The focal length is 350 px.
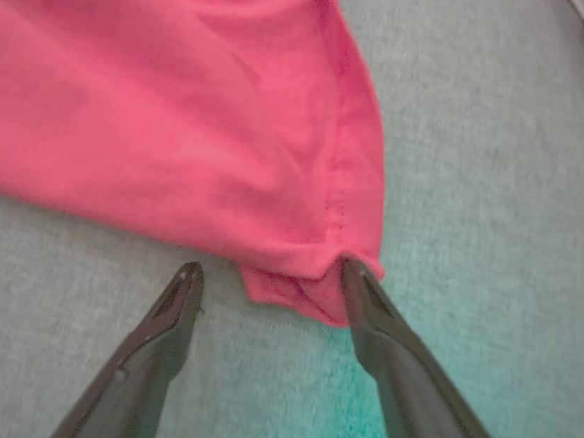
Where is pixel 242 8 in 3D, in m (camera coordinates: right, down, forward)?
(-0.018, -0.078, 0.131)

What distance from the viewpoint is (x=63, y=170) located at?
0.099 meters

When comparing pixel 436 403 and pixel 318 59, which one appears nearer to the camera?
pixel 436 403

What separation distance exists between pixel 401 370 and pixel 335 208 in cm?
5.4

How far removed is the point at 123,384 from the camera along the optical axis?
6.2cm

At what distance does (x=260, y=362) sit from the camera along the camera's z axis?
0.098m

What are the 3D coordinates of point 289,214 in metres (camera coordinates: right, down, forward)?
(-0.001, -0.001, 0.104)

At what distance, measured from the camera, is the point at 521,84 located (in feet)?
0.515

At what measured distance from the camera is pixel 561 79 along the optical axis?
16.5 centimetres

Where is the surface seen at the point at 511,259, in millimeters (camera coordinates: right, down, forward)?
(76, 14, 123)

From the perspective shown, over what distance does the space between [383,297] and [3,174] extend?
4.59 inches

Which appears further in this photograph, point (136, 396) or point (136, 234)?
point (136, 234)

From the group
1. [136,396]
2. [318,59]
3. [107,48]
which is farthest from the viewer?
[318,59]

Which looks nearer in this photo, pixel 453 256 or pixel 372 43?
pixel 453 256

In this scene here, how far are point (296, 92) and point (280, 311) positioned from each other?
0.251 feet

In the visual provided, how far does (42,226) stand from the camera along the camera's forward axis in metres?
0.100

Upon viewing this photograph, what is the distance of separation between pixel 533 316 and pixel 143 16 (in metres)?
0.160

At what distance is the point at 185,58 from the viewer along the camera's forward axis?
0.360 ft

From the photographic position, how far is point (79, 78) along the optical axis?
0.344 feet

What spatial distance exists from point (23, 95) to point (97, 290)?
66 mm

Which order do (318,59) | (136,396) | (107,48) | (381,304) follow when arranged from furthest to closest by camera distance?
(318,59)
(107,48)
(381,304)
(136,396)

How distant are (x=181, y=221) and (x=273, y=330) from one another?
0.042 m

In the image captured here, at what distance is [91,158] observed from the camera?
0.099 m
